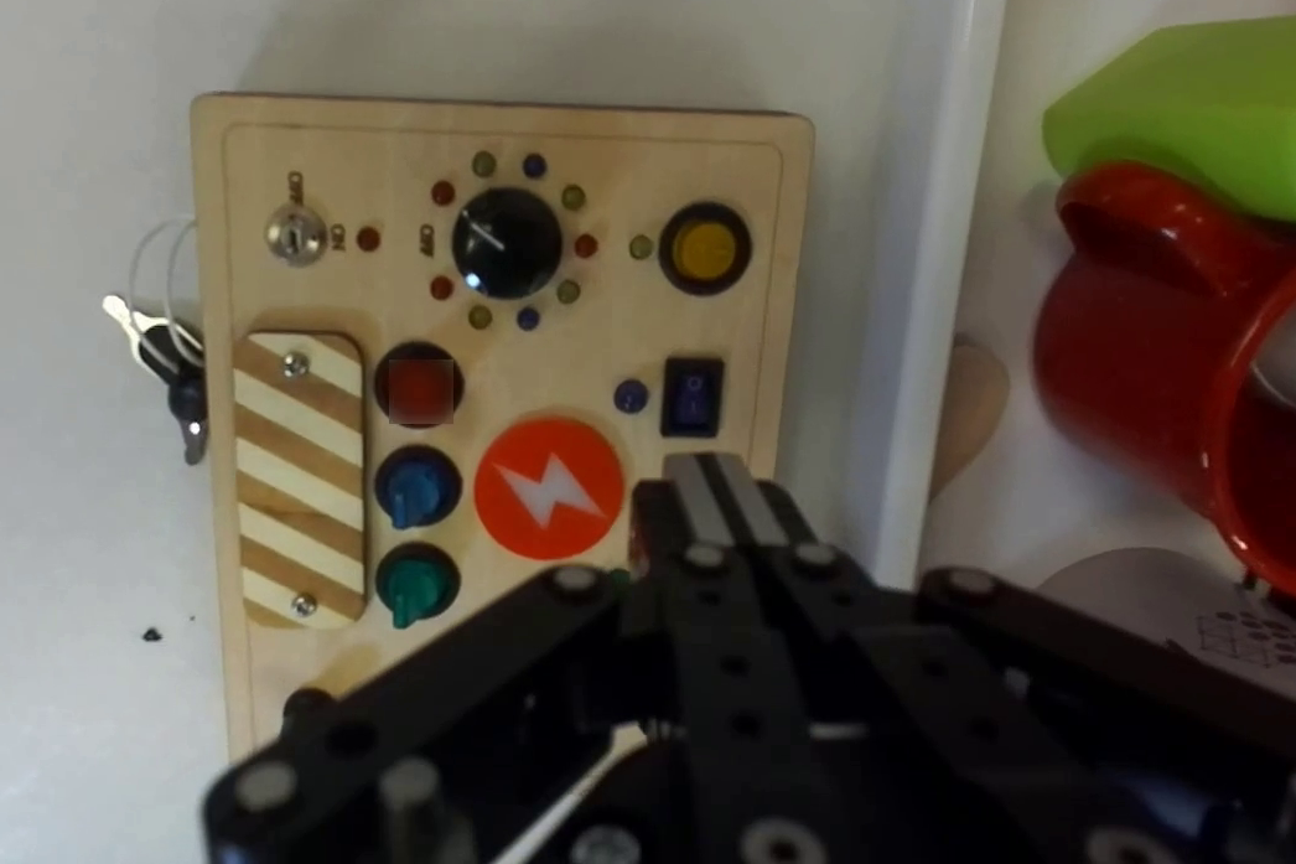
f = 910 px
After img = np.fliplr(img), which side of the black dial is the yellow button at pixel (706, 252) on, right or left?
left
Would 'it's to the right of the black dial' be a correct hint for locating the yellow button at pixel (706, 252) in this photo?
yes
